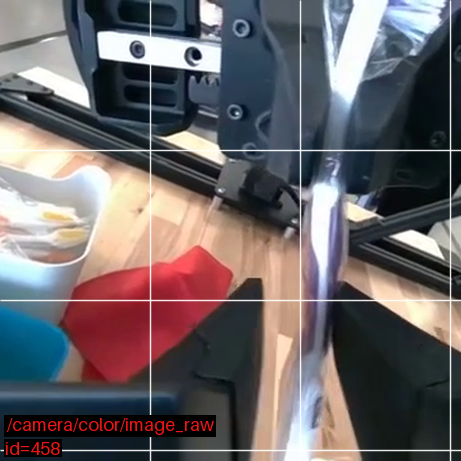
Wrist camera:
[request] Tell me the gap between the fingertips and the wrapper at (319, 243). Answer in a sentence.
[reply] The fingertips are 1.0 inches from the wrapper at (319, 243).
